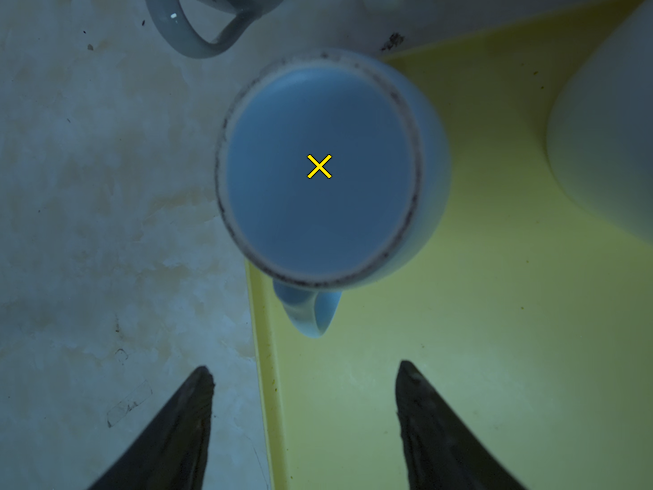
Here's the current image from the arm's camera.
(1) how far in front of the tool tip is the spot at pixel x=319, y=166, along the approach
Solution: 1.3 centimeters in the pointing direction.
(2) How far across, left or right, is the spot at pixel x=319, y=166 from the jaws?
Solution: Best guess: 0.6 centimeters to the right.
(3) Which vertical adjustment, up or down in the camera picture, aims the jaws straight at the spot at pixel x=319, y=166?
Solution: Move up in the image.
